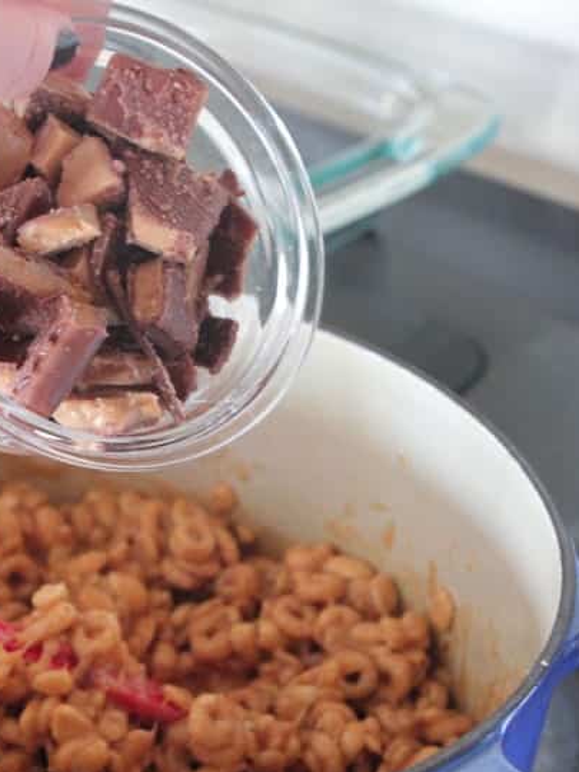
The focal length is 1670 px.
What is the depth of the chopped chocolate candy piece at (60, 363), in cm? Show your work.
Opposite edges: (93, 305), (26, 409)
True span ≈ 2.4 cm
Span in the image = √((93 − 26)² + (409 − 305)²) = 124 px
Depth = focal length × true span ÷ span in the image = 1670 × 2.4 ÷ 124 = 32.3 cm
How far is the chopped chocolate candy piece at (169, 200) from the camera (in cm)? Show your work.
Opposite edges: (174, 160), (175, 263)
True span ≈ 2.1 cm
Span in the image = √((175 − 174)² + (263 − 160)²) = 103 px
Depth = focal length × true span ÷ span in the image = 1670 × 2.1 ÷ 103 = 34.0 cm
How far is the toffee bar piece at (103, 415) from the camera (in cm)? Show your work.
Opposite edges: (52, 418), (164, 407)
True span ≈ 2.3 cm
Span in the image = √((164 − 52)² + (418 − 407)²) = 113 px
Depth = focal length × true span ÷ span in the image = 1670 × 2.3 ÷ 113 = 34.0 cm
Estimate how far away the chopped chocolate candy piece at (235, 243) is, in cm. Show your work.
Opposite edges: (238, 199), (214, 294)
True span ≈ 2.1 cm
Span in the image = √((238 − 214)² + (294 − 199)²) = 98 px
Depth = focal length × true span ÷ span in the image = 1670 × 2.1 ÷ 98 = 35.8 cm
